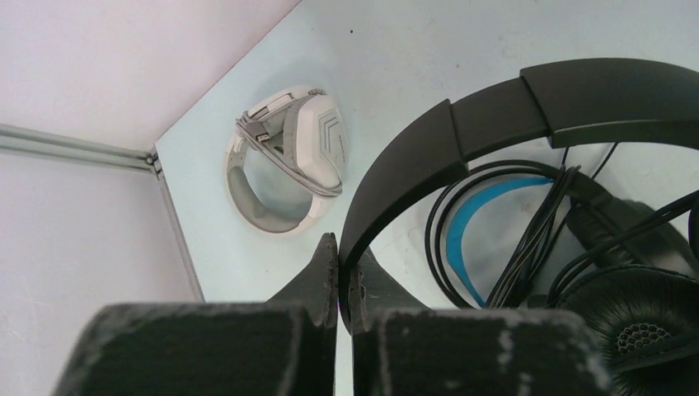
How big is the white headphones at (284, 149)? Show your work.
Physical size: about 18.3 cm
Edges: (282, 91), (289, 233)
Size in pixels = sqrt((289 - 282)^2 + (233 - 91)^2) = 142 px
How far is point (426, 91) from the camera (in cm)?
44.6
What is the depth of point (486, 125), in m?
0.080
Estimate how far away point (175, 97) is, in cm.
62.0
